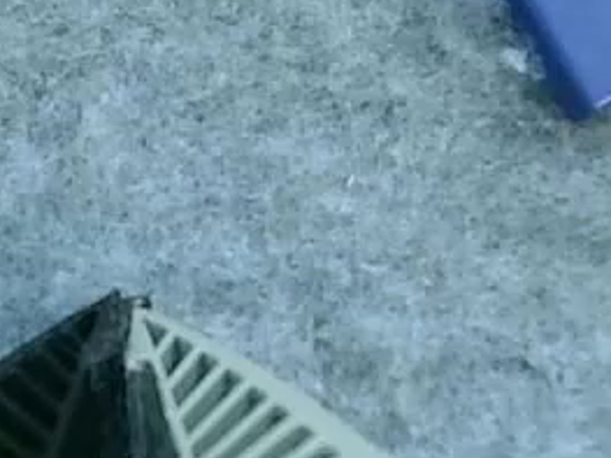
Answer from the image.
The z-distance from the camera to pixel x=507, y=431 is 131 mm.
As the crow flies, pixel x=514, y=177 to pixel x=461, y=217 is 8 mm.
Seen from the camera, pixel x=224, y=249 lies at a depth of 130 mm.
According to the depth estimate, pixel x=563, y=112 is 131 mm from the camera.
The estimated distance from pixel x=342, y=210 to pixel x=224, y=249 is 15 mm.
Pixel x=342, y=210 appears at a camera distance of 131 mm.
